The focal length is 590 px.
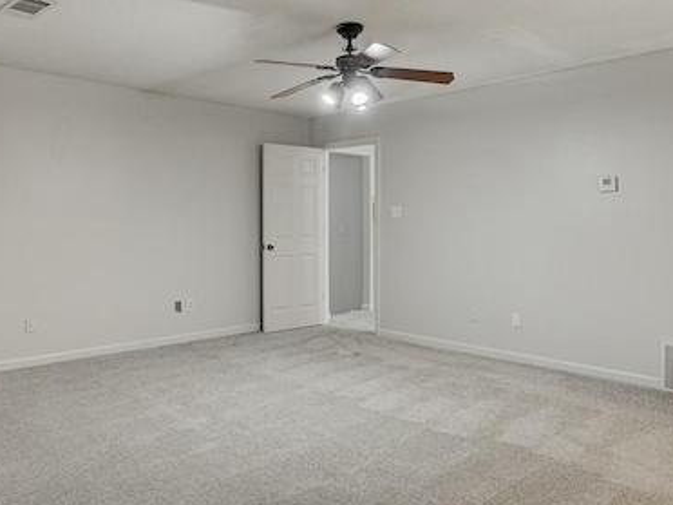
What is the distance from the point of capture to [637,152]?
4.53m

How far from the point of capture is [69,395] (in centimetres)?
419

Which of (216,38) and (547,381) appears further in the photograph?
(547,381)

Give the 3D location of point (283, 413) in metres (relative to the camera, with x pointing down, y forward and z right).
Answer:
(1.04, 3.86, -0.35)

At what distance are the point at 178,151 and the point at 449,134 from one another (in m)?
2.71

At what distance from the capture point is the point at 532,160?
16.9 ft

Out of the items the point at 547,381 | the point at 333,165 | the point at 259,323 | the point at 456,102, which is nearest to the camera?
the point at 547,381

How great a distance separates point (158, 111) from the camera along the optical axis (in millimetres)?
5718

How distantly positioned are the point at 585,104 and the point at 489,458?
307cm

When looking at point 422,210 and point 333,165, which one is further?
point 333,165

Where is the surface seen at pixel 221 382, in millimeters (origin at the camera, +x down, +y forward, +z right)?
(994, 4543, -884)

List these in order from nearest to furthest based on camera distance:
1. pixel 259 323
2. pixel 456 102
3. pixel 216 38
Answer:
1. pixel 216 38
2. pixel 456 102
3. pixel 259 323

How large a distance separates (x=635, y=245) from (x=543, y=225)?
0.76m

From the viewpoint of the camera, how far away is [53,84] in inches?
197

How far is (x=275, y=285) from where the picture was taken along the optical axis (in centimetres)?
664

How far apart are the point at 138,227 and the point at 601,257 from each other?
4.13 metres

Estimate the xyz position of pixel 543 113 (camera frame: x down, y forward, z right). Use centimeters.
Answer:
(-120, 505, 177)

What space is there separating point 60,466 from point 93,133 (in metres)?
3.23

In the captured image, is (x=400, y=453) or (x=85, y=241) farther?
(x=85, y=241)

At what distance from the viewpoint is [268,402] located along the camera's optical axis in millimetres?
4073

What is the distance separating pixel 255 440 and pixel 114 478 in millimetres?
795

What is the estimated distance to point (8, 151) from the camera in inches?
188

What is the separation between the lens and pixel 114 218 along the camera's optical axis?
17.9 feet
